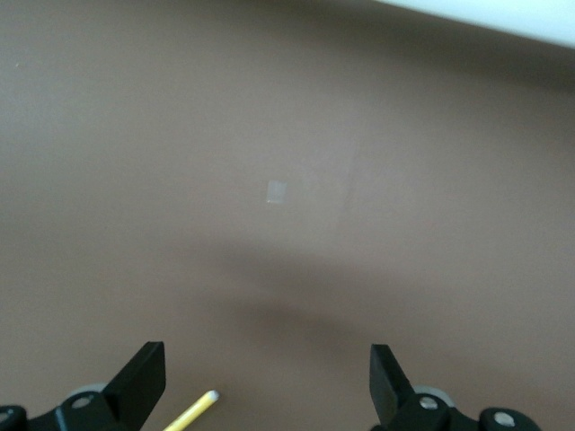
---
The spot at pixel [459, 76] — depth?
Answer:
448 mm
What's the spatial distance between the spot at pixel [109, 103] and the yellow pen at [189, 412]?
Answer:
452 mm
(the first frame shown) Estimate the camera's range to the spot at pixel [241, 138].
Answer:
477 mm
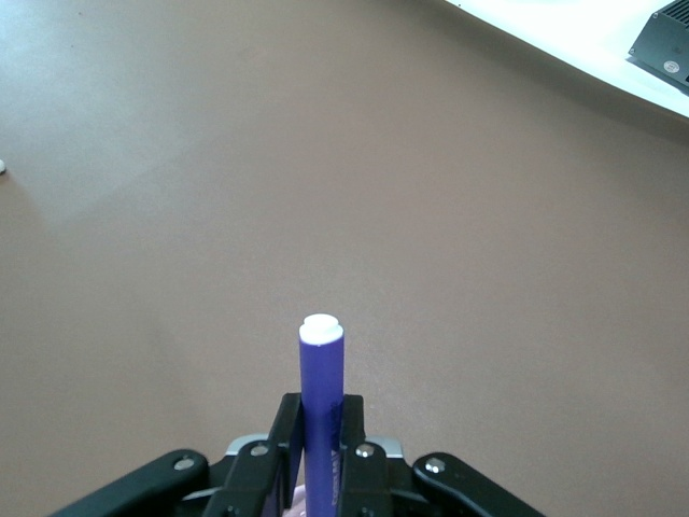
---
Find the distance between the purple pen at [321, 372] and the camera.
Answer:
143 mm
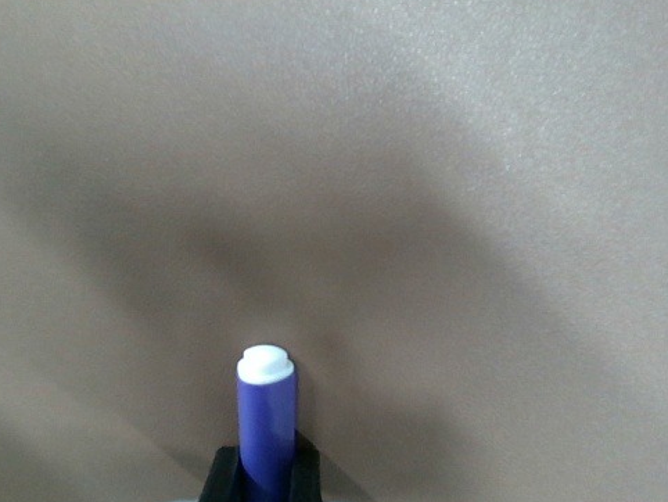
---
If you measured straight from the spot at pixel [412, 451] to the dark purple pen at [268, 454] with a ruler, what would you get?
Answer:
40 mm
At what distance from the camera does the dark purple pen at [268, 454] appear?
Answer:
139 mm
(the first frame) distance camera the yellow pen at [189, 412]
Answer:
485 mm
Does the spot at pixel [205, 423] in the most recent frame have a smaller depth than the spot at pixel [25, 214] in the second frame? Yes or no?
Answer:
Yes
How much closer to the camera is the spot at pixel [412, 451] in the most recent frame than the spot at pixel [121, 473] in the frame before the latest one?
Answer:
128 mm
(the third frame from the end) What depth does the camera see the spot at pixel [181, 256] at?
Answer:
490 mm
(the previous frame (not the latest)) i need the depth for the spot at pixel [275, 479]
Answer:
109 mm
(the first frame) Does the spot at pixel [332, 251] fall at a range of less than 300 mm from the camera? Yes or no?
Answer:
No
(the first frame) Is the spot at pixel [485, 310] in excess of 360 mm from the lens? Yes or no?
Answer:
Yes
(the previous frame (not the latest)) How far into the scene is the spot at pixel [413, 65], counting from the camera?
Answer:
504 mm
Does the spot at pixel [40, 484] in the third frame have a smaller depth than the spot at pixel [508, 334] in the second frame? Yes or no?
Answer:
Yes
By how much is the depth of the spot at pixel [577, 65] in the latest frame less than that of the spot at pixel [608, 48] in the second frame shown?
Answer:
388 mm
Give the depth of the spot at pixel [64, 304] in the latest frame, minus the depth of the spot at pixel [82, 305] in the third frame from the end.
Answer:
-362 mm
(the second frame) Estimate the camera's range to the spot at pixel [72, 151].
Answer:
433 mm
